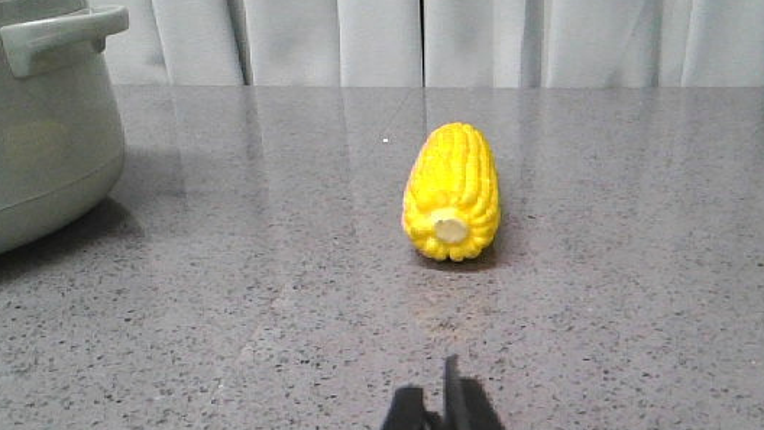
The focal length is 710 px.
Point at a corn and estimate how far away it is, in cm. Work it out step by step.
Location: (452, 213)
Edge pixels: (404, 191), (498, 191)
Size in pixels = 498 - 404 = 94 px
Real size ≈ 4.9 cm
Depth = focal length * real size / size in pixels = 710 * 4.9 / 94 = 37.0 cm
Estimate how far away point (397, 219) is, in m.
0.435
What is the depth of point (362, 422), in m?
0.259
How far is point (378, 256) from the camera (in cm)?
38.6
